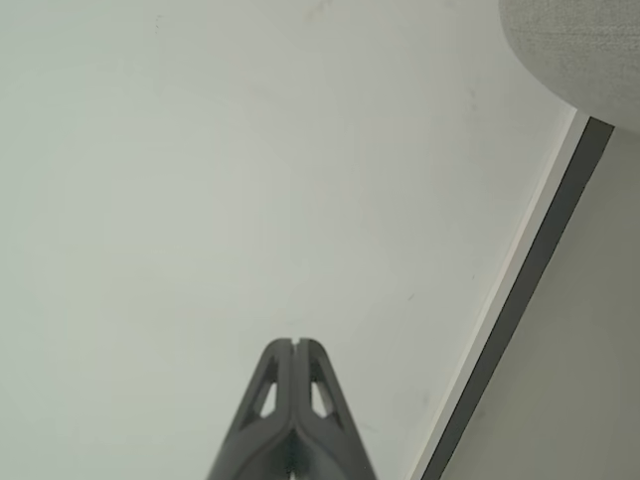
how far is it the surface at x=284, y=40 to the surface at x=312, y=240 Estimated: 25.8 cm.
how far is it the surface at x=499, y=255 to the surface at x=190, y=66 Estimated: 51.6 cm.
how far is it the surface at x=378, y=3 to the surface at x=630, y=207 Estimated: 40.9 cm.
